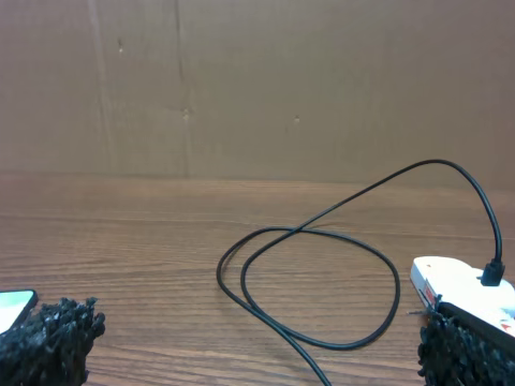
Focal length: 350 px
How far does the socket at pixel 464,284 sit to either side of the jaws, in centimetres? The lateral move that lines the hand up with the socket at pixel 464,284 is 17.3 centimetres right.
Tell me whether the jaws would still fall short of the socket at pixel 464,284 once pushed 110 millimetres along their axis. Yes.
